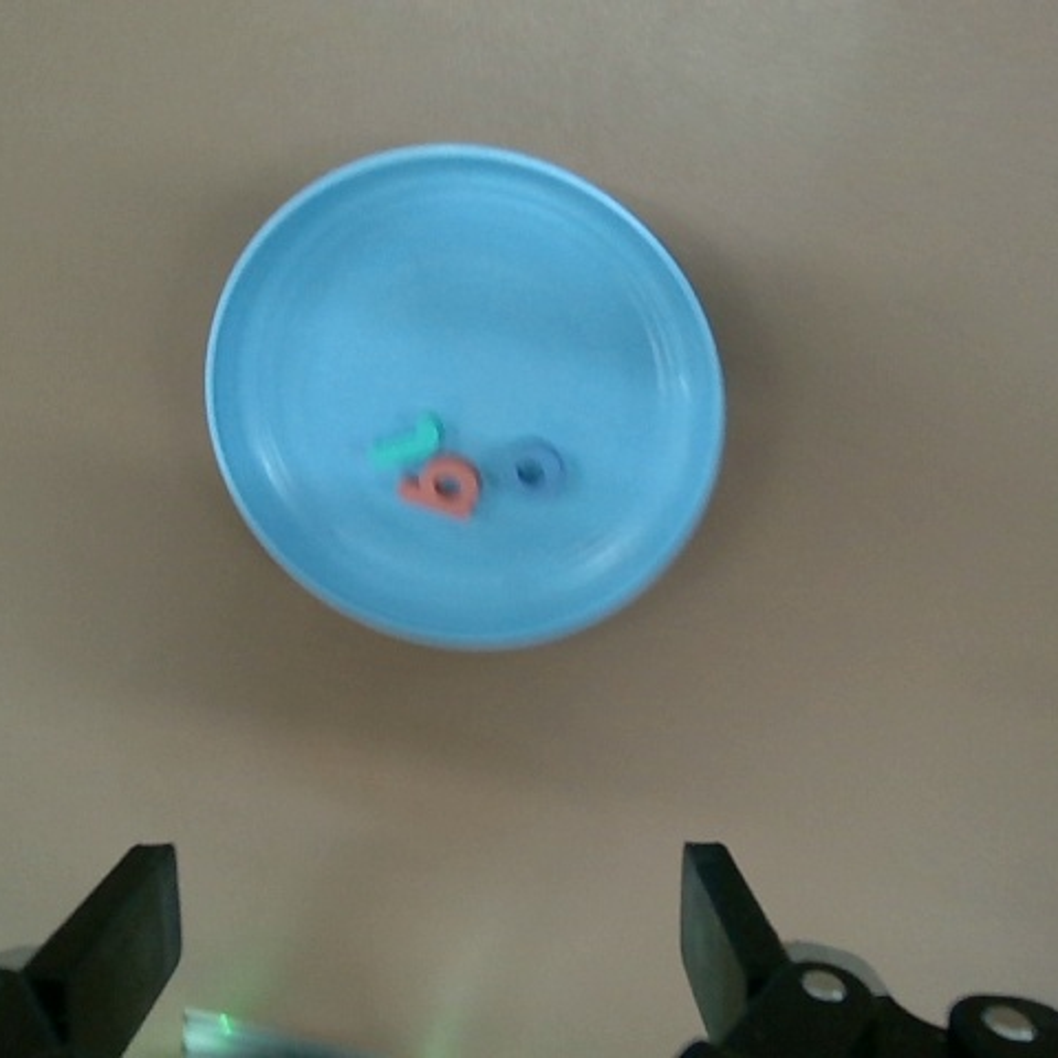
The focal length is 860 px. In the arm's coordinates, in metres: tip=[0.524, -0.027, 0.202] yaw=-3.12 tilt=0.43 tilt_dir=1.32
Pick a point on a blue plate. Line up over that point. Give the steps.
Blue plate: pixel (468, 292)
Where the gripper would land: (519, 447)
Offset right in the picture ≈ -0.020 m
Offset up in the picture ≈ 0.061 m
Picture right, in the arm's axes = (cos(yaw), sin(yaw)) = (cos(-3.12), sin(-3.12)) = (-1.000, -0.022)
Picture up, in the arm's axes = (-sin(yaw), cos(yaw)) = (0.022, -1.000)
Move = offset right * picture right + offset up * picture up = -0.020 * (-1.000, -0.022) + 0.061 * (0.022, -1.000) = (0.021, -0.061) m
Target = tip + move = (0.524, -0.027) + (0.021, -0.061) = (0.545, -0.088) m
Distance to move = sqrt(0.021^2 + (-0.061)^2) = 0.065 m
Lined up before moving (within 0.02 m)? 0.065 >= 0.02, so no
